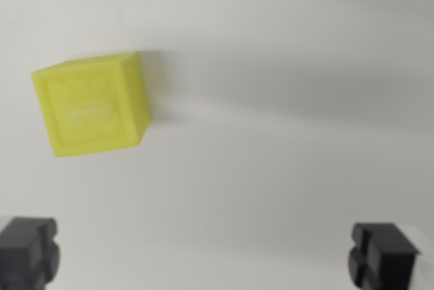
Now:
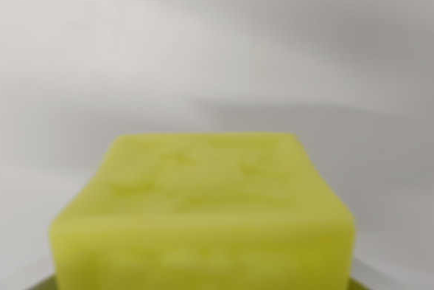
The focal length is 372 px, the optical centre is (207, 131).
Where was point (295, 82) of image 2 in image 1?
[148, 36]
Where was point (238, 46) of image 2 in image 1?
[109, 19]
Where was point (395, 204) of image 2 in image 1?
[228, 106]
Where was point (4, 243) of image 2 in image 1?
out of view
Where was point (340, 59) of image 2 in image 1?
[170, 19]
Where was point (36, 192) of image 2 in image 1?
[7, 127]
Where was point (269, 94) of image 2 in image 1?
[134, 46]
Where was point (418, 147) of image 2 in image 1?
[232, 67]
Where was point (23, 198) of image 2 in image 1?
[0, 132]
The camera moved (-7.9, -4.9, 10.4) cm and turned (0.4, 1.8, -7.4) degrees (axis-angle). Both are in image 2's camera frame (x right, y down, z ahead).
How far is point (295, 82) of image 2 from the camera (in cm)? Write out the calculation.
Match in image 1: (148, 36)
Lens distortion: small
With the camera's turn undone = (148, 36) rotated by (-0.4, -1.8, 7.4) degrees = (149, 31)
Parallax in x = 149 - 295 = -146 px
Pixels from centre = 149 - 207 = -58 px
Depth = (focal length * move right - pixels from centre * move ahead) / parallax = (372 * (-7.9) - (-58) * 10.4) / (-146) = (-2938.8 - (-603.2)) / (-146) = -2335.6 / (-146) = 16.0 cm
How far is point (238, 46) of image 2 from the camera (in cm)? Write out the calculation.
Match in image 1: (109, 19)
Lens distortion: small
With the camera's turn undone = (109, 19) rotated by (-0.4, -1.8, 7.4) degrees = (112, 8)
Parallax in x = 112 - 238 = -126 px
Pixels from centre = 112 - 207 = -95 px
Depth = (focal length * move right - pixels from centre * move ahead) / parallax = (372 * (-7.9) - (-95) * 10.4) / (-126) = (-2938.8 - (-988)) / (-126) = -1950.8 / (-126) = 15.5 cm
